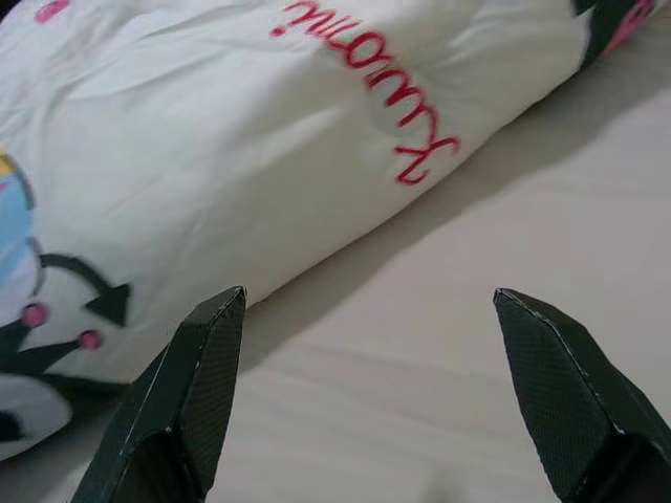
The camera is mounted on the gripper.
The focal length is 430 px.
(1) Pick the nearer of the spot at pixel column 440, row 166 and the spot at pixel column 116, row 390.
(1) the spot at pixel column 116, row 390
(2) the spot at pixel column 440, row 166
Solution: (1)
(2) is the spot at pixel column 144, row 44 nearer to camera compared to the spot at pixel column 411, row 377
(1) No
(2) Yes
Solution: (1)
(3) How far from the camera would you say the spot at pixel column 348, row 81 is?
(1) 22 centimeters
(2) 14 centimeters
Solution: (1)
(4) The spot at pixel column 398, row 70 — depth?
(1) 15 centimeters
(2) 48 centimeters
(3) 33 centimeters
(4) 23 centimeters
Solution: (4)
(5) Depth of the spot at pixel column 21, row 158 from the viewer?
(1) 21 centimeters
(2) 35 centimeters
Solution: (1)
